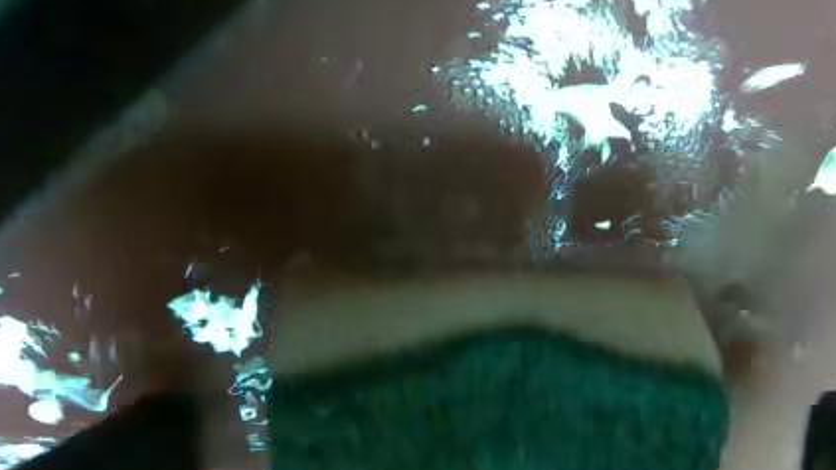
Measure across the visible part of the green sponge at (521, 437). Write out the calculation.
Actual size: about 5.4 cm
Edges: (271, 437), (724, 437)
Size in the image = 724 - 271 = 453 px
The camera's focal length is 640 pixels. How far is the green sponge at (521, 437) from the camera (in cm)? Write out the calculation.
Distance from the camera = focal length * actual size / size in the image = 640 * 5.4 / 453 = 7.6 cm
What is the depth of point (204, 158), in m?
0.079
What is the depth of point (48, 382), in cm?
8.6
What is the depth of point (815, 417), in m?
0.091
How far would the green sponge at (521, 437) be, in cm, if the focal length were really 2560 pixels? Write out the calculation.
Distance from the camera = focal length * actual size / size in the image = 2560 * 5.4 / 453 = 30.5 cm
